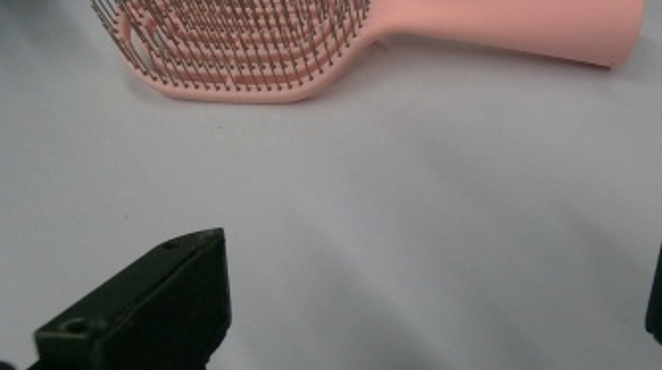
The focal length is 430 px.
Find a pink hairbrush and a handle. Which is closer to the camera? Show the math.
Pink hairbrush: at (232, 36), depth ≈ 19.3 cm
Handle: at (571, 24), depth ≈ 16.6 cm
Comparison: 16.6 < 19.3
Answer: handle
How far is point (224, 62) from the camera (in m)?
0.19
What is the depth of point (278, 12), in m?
0.20
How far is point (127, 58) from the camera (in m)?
0.19
